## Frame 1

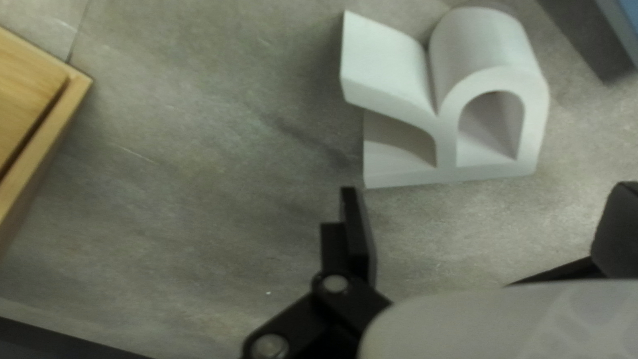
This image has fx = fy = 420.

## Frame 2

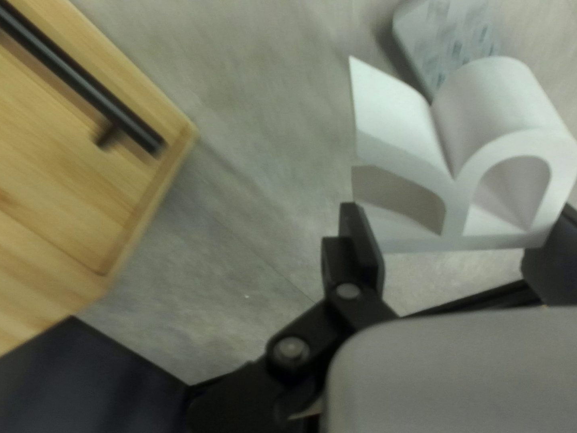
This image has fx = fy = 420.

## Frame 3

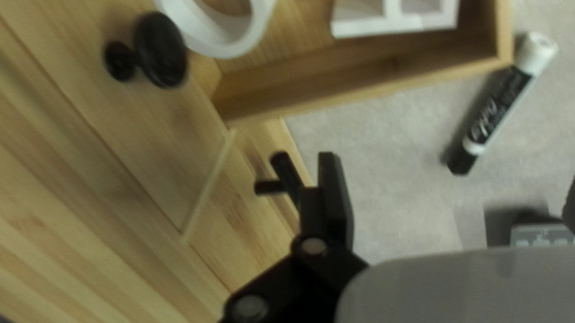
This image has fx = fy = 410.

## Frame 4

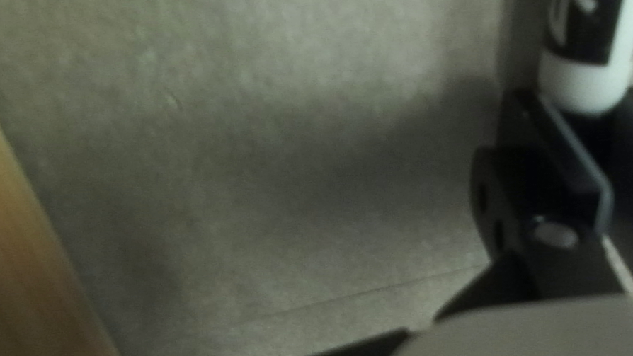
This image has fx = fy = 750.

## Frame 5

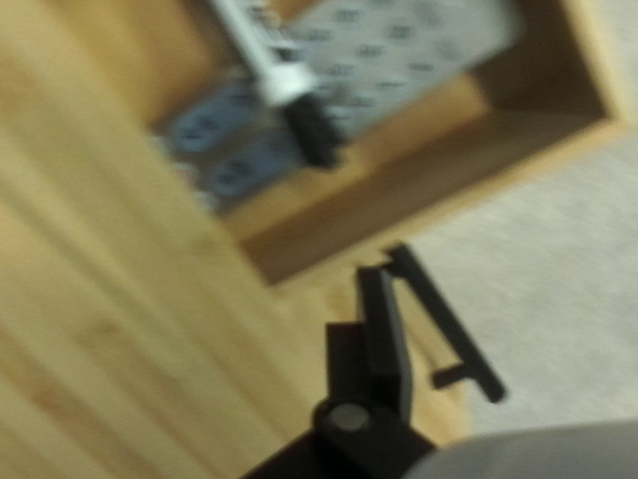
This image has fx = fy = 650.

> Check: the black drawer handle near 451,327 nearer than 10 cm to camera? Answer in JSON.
{"answer": false}
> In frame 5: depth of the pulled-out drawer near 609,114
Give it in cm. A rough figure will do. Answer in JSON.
{"answer_cm": 21}
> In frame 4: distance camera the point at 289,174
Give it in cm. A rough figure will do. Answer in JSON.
{"answer_cm": 18}
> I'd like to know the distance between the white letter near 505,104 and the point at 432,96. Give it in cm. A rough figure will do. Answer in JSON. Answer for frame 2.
{"answer_cm": 15}
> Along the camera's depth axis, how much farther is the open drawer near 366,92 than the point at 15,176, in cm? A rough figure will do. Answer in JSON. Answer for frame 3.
{"answer_cm": 4}
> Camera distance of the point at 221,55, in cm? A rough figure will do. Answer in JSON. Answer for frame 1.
{"answer_cm": 18}
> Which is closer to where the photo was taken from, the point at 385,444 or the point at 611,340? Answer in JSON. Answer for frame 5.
{"answer": "point at 385,444"}
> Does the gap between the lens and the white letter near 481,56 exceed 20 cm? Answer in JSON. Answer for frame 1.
{"answer": false}
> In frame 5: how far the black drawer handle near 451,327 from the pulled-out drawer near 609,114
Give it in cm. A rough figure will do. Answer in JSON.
{"answer_cm": 15}
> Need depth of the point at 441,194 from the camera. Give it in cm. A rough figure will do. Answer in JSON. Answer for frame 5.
{"answer_cm": 23}
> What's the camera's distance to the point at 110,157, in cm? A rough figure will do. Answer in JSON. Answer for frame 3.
{"answer_cm": 17}
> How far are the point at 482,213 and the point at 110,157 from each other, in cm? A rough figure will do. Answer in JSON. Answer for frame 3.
{"answer_cm": 33}
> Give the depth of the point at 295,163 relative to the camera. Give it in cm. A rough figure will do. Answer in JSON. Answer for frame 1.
{"answer_cm": 23}
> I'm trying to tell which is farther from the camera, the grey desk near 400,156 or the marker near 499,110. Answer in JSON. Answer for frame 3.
{"answer": "grey desk"}
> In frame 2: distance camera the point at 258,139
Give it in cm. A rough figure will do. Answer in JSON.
{"answer_cm": 34}
